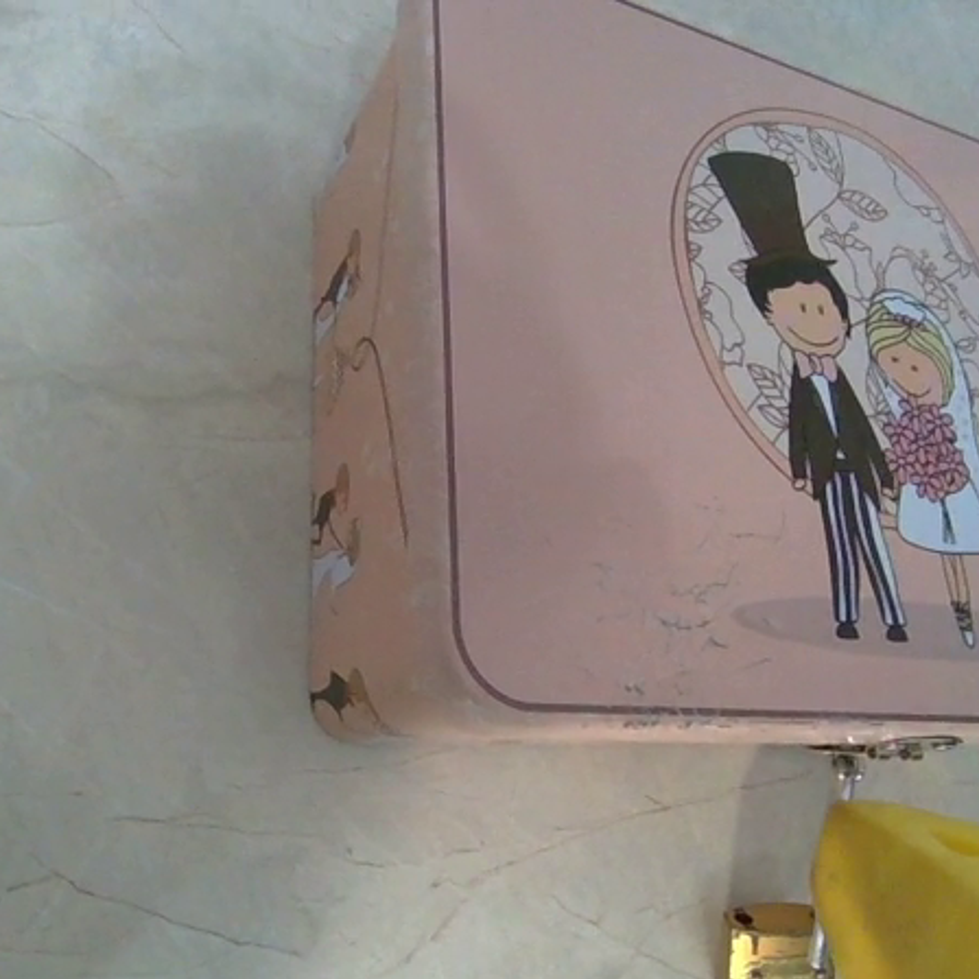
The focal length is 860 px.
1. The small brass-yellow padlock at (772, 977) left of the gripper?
no
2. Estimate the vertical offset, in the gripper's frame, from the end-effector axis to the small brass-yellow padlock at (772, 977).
down: 13.9 cm
